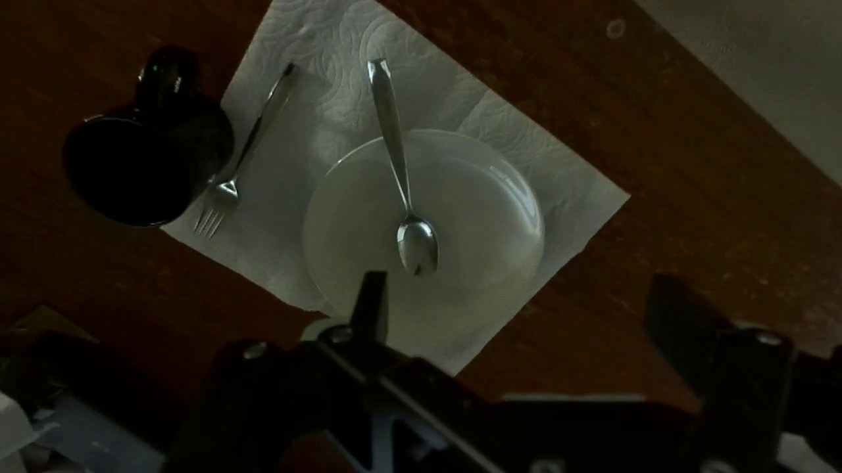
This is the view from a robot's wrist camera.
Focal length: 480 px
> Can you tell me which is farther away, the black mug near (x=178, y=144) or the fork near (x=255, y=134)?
The fork
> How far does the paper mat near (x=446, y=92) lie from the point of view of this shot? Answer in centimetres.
40.0 cm
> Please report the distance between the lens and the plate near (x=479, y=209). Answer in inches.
17.1 in
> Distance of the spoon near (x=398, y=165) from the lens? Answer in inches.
15.7 in
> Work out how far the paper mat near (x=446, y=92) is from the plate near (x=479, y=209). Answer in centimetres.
10.6 cm
